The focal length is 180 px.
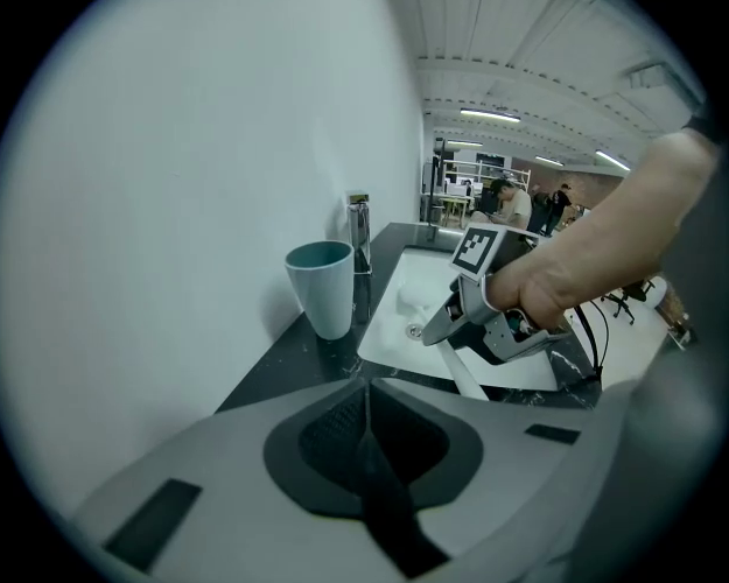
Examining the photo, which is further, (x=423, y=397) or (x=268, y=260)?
(x=268, y=260)

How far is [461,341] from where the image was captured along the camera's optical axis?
8.32 inches

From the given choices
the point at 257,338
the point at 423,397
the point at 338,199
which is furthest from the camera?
the point at 338,199

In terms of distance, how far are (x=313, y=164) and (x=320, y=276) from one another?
242mm

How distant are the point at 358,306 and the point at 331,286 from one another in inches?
5.81

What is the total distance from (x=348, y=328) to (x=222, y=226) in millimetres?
229

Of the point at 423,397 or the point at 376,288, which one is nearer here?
the point at 423,397

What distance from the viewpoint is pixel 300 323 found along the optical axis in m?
0.316

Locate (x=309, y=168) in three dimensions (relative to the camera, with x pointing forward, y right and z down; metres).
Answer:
(0.278, -0.101, -0.226)

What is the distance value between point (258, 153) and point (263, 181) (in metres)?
0.039

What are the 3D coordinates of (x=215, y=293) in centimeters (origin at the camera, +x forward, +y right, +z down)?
(17.2, -17.6, 0.2)

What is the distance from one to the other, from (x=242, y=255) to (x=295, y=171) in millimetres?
168

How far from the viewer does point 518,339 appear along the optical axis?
0.414ft

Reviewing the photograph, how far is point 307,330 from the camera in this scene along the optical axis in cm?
30.2

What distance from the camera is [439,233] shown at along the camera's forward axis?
767 millimetres

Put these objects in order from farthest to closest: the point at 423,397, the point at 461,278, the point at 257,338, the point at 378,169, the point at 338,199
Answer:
the point at 378,169 → the point at 338,199 → the point at 257,338 → the point at 461,278 → the point at 423,397

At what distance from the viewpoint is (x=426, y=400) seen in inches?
2.87

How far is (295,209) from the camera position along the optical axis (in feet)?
0.901

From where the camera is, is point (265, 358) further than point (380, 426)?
Yes

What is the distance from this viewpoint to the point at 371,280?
43.6 cm

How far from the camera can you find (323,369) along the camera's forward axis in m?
0.239

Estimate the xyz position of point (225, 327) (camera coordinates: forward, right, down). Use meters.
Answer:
(0.190, -0.177, 0.045)

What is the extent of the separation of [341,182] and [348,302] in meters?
0.317
